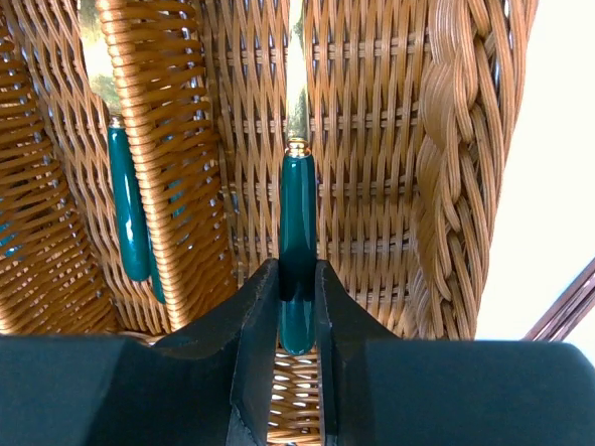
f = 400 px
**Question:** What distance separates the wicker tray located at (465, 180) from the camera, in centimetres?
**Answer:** 10.5 centimetres

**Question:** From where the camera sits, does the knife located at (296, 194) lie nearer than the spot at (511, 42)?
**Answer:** no

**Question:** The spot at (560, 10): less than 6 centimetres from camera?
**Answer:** no

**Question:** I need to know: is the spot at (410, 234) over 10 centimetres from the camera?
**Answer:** yes

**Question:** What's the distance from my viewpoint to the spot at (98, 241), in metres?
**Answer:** 0.212 metres

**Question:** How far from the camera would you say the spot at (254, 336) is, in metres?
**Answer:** 0.096 metres

